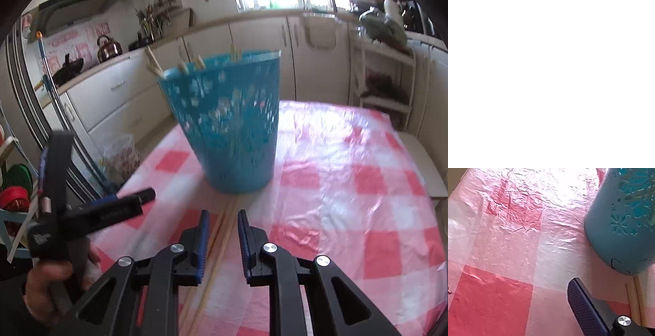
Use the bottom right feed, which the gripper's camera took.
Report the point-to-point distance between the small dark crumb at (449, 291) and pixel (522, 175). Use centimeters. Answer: 16.2 cm
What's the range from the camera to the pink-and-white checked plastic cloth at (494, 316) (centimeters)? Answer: 12.4 cm
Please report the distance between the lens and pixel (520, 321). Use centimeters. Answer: 13.1 cm
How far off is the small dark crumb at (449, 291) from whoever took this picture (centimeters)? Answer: 11.8 cm
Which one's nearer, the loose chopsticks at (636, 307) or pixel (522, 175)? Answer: the loose chopsticks at (636, 307)
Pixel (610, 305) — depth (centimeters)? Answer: 17.0 cm
